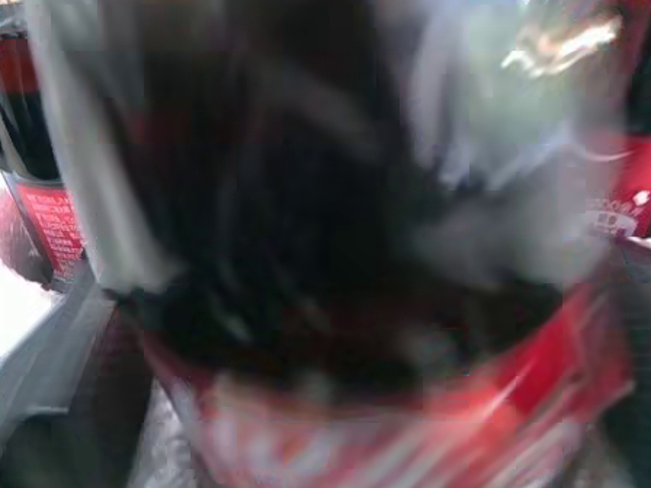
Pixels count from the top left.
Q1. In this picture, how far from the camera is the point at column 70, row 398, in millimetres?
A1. 60 millimetres

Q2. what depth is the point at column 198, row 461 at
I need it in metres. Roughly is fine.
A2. 0.07 metres

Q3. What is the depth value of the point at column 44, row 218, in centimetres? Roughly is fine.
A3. 11 centimetres

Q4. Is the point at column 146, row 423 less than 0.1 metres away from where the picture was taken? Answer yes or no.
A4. yes

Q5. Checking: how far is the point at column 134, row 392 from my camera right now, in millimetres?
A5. 70 millimetres

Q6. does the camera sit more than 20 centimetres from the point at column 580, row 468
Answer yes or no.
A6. no

